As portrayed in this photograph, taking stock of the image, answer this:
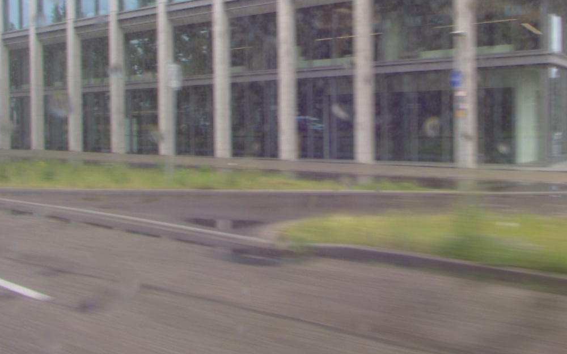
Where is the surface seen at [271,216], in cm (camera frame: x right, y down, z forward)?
(-19, 68, 1013)

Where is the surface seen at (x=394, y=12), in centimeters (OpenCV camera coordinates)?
(501, -708, 2416)

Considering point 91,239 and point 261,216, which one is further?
point 261,216

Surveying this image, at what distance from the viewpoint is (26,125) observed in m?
42.1

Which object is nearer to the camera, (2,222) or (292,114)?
(2,222)

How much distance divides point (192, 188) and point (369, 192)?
437 cm

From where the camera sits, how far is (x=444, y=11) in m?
21.3

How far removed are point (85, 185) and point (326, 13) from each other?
15.8 metres

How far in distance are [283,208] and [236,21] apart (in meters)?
19.5

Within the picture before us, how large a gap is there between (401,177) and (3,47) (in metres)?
30.0

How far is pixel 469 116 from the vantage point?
19.2 m

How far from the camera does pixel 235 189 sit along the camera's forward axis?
13853 millimetres

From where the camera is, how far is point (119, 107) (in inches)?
1198

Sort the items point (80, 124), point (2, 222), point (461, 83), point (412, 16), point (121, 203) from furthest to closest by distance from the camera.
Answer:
1. point (80, 124)
2. point (412, 16)
3. point (461, 83)
4. point (121, 203)
5. point (2, 222)

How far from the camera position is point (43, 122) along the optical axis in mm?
35103

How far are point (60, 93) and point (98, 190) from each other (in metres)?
25.2

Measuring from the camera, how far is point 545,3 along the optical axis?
19206 millimetres

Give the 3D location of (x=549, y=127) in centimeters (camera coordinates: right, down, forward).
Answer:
(972, -170, 1962)

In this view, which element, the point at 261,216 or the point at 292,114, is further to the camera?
the point at 292,114

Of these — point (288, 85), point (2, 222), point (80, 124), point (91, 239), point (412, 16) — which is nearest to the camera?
point (91, 239)

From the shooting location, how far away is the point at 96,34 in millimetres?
32899

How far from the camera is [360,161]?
71.9ft

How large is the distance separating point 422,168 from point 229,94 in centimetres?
1046
